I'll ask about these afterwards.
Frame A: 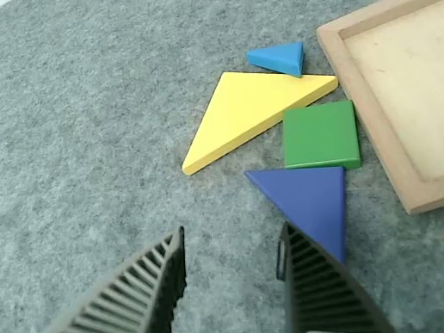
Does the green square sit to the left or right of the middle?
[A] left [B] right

[B] right

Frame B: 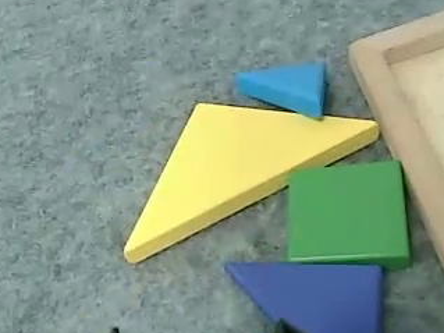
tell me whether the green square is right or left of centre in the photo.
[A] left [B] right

[B] right

